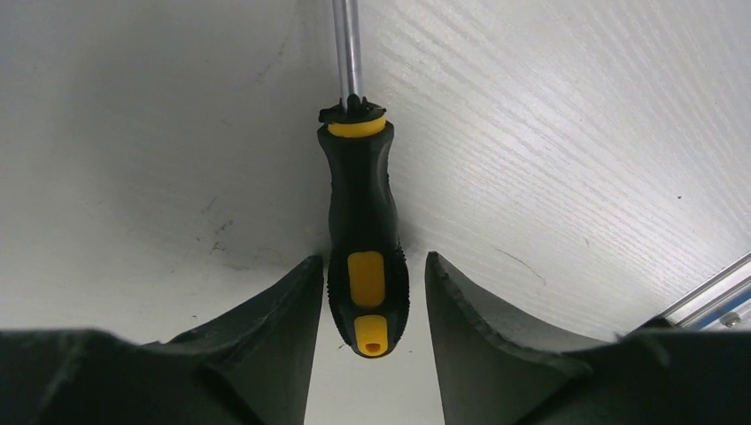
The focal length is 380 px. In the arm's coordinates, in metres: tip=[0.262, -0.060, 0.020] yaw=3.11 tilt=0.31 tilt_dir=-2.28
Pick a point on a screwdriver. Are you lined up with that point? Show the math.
Screwdriver: at (368, 279)
Where the gripper would land: (367, 255)
Gap right in the picture ≈ -0.003 m
Gap up in the picture ≈ 0.007 m, ignoring height (the point only appears below the landing spot because of the viewpoint)
Picture right, in the arm's axes = (cos(yaw), sin(yaw)) = (cos(3.11), sin(3.11)) = (-1.000, 0.032)
Picture up, in the arm's axes = (-sin(yaw), cos(yaw)) = (-0.032, -1.000)
Move = gap right × picture right + gap up × picture up = -0.003 × (-1.000, 0.032) + 0.007 × (-0.032, -1.000) = (0.003, -0.007) m
New position = tip + move = (0.262, -0.060) + (0.003, -0.007) = (0.265, -0.067) m
Distance to move = √(0.003² + (-0.007)²) = 0.008 m
Lined up (within 0.02 m)? 0.008 < 0.02, so yes
